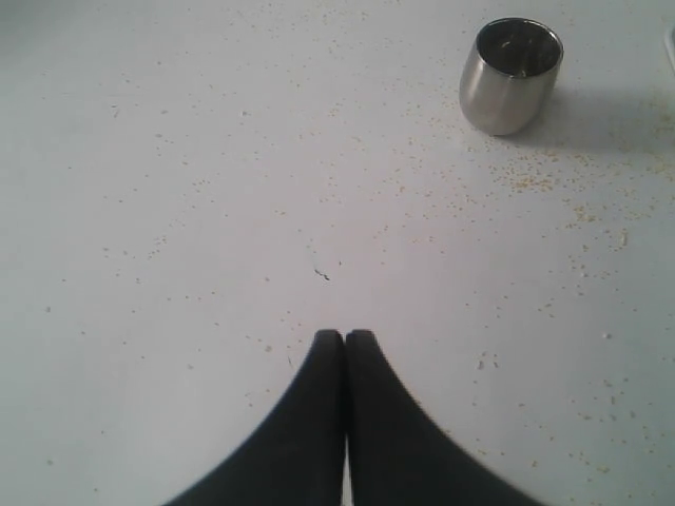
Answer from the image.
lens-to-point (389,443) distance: 73 millimeters
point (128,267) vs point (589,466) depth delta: 79 millimeters
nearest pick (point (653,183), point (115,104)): point (653,183)
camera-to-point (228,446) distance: 342 millimeters
